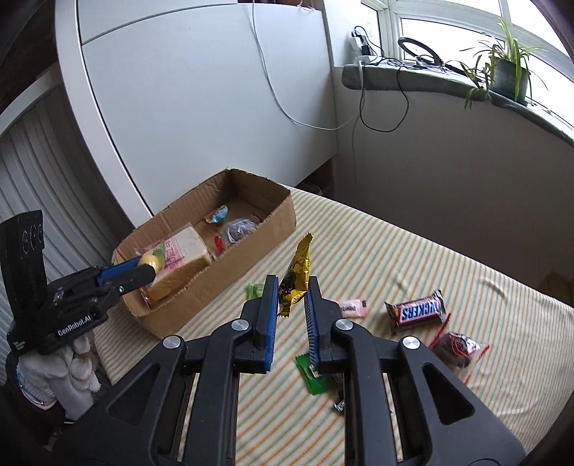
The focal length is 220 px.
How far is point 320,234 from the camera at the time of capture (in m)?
0.32

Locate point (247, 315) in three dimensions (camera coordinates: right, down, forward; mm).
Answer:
(-17, 36, 85)

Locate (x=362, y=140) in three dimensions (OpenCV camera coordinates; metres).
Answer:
(0.238, -0.277, 0.644)

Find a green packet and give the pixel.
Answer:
(314,375)

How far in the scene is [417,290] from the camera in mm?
224

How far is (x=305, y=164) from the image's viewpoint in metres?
0.65

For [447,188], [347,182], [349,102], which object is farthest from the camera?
[347,182]

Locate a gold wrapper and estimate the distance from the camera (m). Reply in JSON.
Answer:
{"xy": [296, 276], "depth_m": 0.112}

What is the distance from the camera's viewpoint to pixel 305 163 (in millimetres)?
647

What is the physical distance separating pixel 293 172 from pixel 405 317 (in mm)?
509

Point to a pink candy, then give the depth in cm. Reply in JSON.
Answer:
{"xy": [353, 307], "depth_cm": 22.4}

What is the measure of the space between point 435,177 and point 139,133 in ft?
2.38

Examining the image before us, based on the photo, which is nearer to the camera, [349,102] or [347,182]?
[349,102]

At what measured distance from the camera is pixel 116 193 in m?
0.27

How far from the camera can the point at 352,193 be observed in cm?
81.5

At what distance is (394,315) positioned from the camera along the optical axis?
0.19 meters

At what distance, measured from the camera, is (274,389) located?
0.17m

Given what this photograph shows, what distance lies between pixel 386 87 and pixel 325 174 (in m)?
0.41

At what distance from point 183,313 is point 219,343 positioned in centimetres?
19.8

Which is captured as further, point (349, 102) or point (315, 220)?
point (349, 102)
